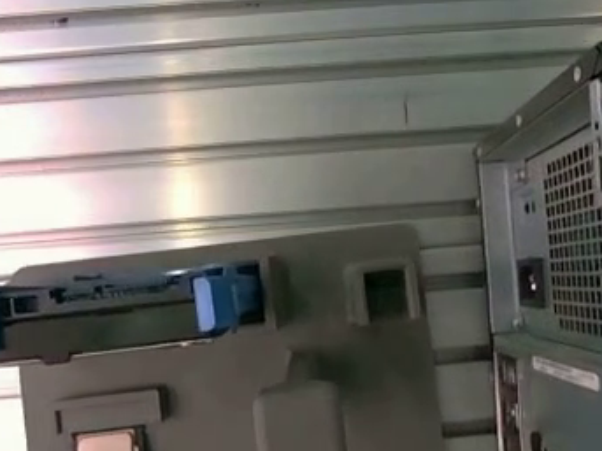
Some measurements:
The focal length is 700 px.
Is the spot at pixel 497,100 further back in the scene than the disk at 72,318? Yes.
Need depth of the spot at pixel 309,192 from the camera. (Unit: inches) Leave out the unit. 15.0
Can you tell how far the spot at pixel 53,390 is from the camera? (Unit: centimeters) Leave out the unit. 36.7
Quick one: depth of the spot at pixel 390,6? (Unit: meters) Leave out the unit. 0.389
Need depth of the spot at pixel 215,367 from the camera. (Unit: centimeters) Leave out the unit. 36.7
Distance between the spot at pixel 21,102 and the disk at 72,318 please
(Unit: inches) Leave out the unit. 8.2
